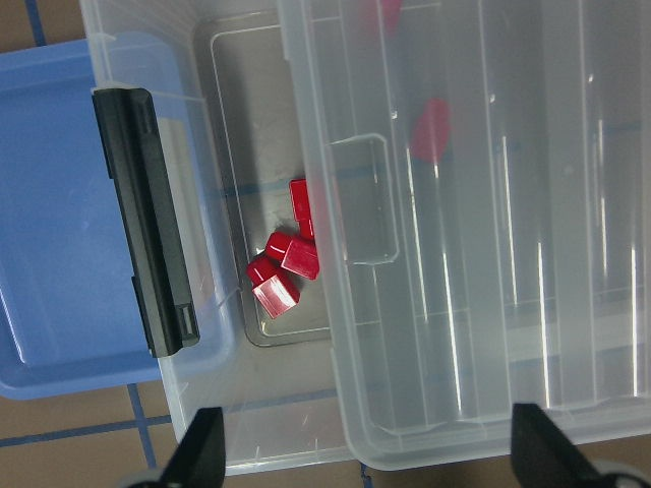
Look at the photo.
**depth of the surface at column 52, row 116**
About 44.5 cm

**In this picture, how far from the camera is the surface at column 178, row 302?**
About 31.3 cm

**Estimate the distance between the camera and the surface at column 198, row 463.**
About 11.7 cm

**Quick one: the surface at column 156, row 462 nearer the lens than the surface at column 127, row 120? Answer yes or no.**
No

**Which is the far one, the surface at column 113, row 135 or the surface at column 265, row 174?**
The surface at column 265, row 174

